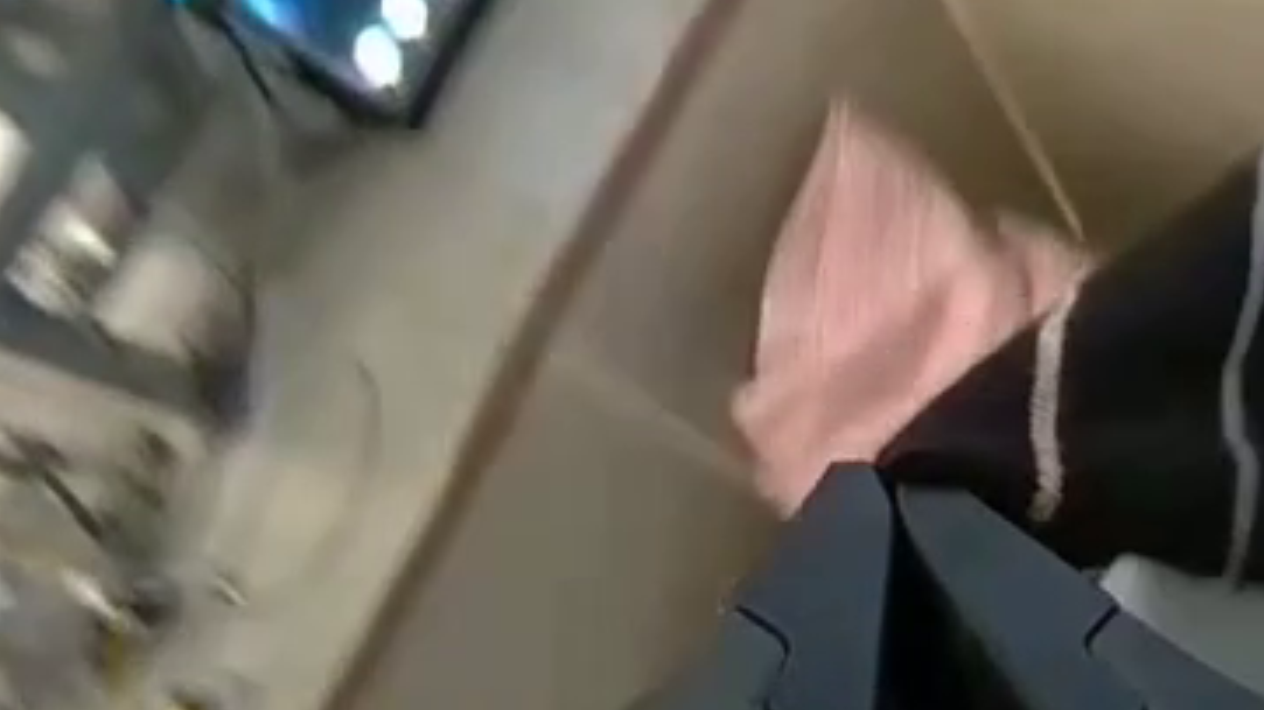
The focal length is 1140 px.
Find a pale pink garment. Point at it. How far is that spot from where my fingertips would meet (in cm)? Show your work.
Where the fingertips would meet: pixel (889, 520), depth ≈ 11.0 cm
Pale pink garment: pixel (908, 281), depth ≈ 24.4 cm
Ahead = object depth - fingertip depth = 24.4 - 11.0 = 13.4 cm
Right of the fingertips ≈ 1.7 cm
Down from the fingertips ≈ -2.8 cm
Total distance = √(ahead² + right² + down²) = √(13.4² + 1.7² + (-2.8)²) = 13.8 cm
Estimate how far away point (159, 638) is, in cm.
226.9
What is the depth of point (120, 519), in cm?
249.0
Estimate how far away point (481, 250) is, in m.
2.18
